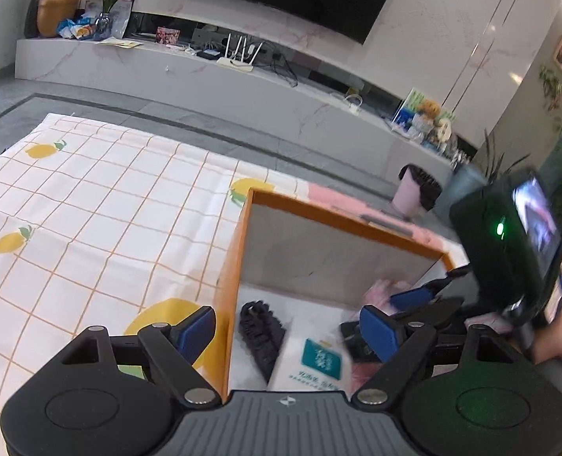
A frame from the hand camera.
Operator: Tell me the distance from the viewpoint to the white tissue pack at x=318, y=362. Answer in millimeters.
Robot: It's 211 mm away.
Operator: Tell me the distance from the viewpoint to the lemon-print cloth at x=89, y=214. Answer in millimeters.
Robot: It's 271 mm away.
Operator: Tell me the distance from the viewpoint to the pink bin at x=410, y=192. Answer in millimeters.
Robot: It's 1367 mm away.
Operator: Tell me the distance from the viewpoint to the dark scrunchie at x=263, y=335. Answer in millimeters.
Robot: It's 236 mm away.
